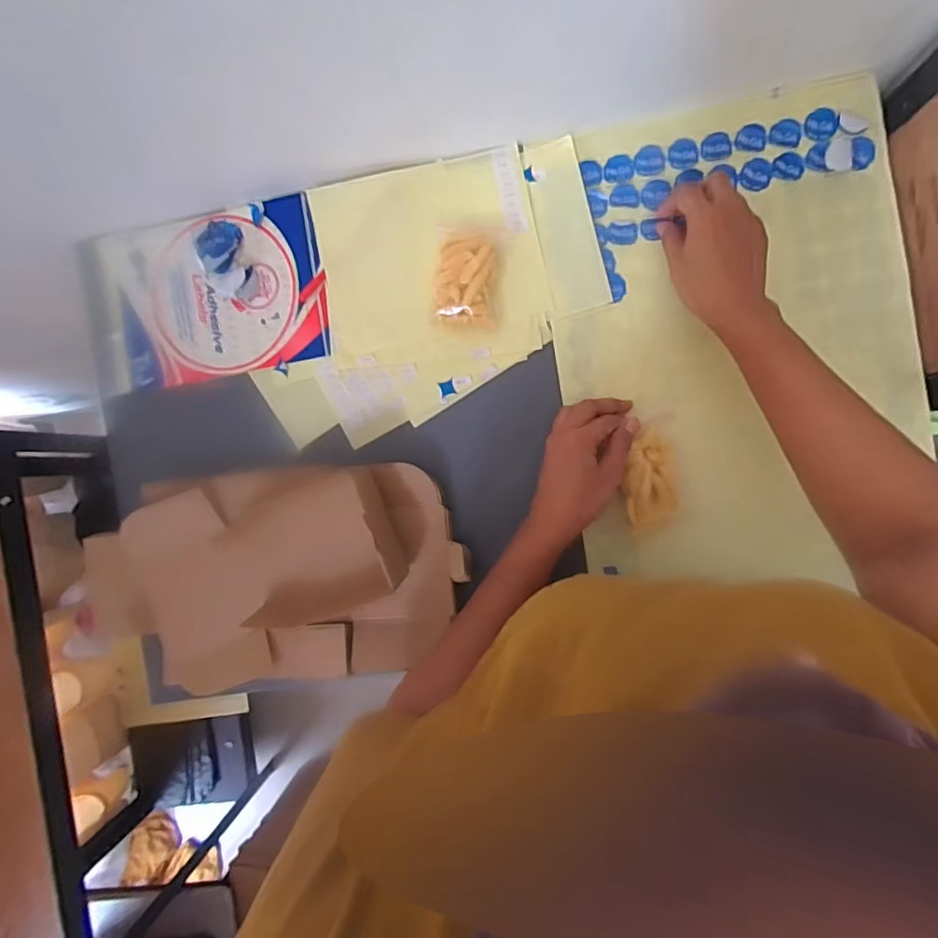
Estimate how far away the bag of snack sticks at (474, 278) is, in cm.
52.0
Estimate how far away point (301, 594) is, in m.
0.487
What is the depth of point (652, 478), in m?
0.478
